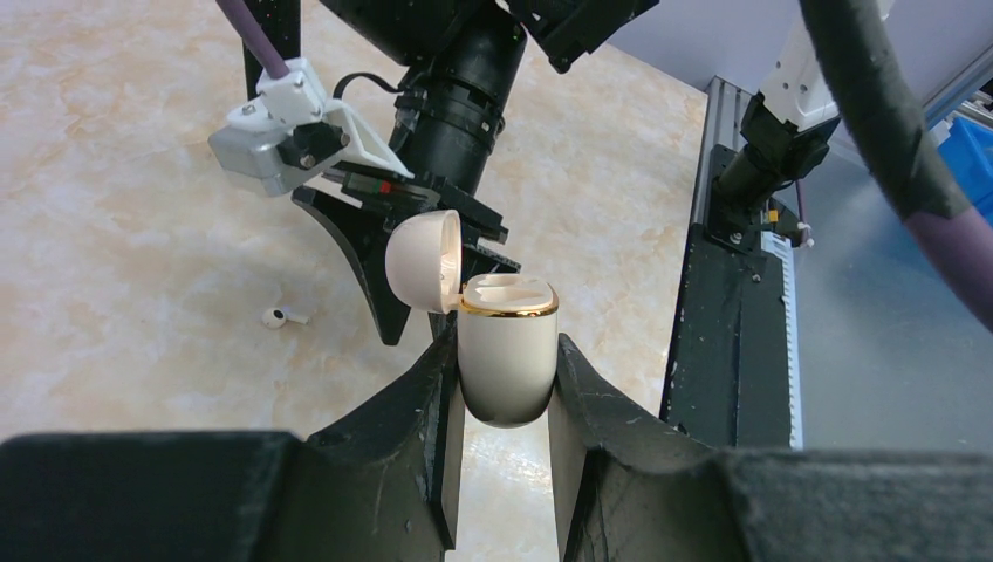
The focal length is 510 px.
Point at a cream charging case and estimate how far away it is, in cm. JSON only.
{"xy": [505, 305], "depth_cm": 10.1}
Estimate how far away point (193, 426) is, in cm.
30.8
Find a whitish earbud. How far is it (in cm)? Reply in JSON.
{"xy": [278, 316], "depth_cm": 35.5}
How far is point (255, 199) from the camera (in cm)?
41.9
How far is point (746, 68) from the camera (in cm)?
81.7
